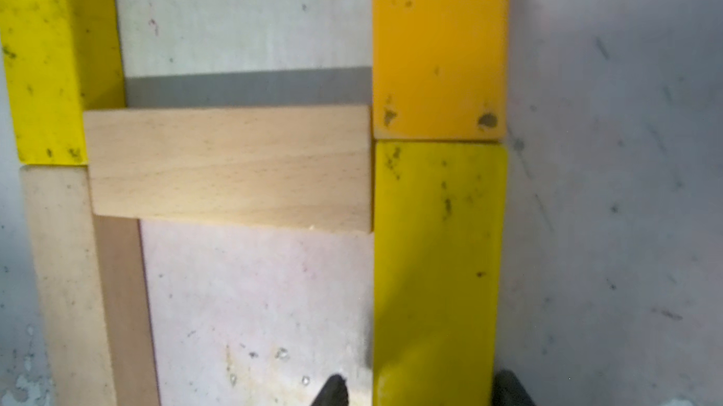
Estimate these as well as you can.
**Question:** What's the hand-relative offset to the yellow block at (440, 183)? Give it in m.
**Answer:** right: 0.006 metres, up: 0.054 metres, forward: 0.006 metres

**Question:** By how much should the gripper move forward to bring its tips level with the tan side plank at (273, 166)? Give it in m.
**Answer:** 0.019 metres

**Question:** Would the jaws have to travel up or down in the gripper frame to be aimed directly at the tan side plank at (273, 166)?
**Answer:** up

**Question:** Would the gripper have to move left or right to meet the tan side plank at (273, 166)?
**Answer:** left

